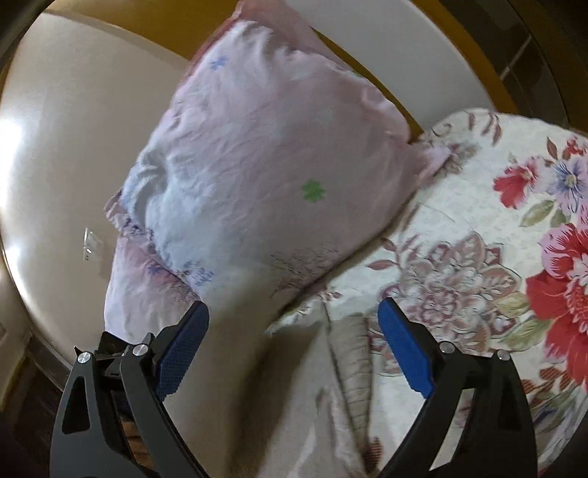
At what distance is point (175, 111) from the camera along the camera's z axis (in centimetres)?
24.4

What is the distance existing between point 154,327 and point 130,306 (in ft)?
0.244

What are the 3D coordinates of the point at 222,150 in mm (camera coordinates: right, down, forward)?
(-80, -100, 233)

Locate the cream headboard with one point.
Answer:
(55,128)

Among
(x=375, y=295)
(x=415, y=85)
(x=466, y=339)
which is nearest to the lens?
(x=466, y=339)

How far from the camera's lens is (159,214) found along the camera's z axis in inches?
12.39

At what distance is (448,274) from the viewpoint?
163 millimetres

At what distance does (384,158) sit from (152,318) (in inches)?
19.39

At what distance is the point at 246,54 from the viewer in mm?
200

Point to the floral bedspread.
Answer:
(495,239)

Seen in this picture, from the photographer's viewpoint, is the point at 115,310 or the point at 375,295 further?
the point at 115,310

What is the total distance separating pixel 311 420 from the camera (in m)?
0.167

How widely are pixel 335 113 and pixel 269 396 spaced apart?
344 millimetres

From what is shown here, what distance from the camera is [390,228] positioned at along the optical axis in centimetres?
27.5

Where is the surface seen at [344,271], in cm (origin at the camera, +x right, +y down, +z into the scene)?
(6.8, 4.2, 29.7)

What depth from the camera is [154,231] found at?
341 mm

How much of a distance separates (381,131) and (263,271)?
236 mm

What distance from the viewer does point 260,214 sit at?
253 mm

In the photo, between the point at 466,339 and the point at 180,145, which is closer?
the point at 466,339
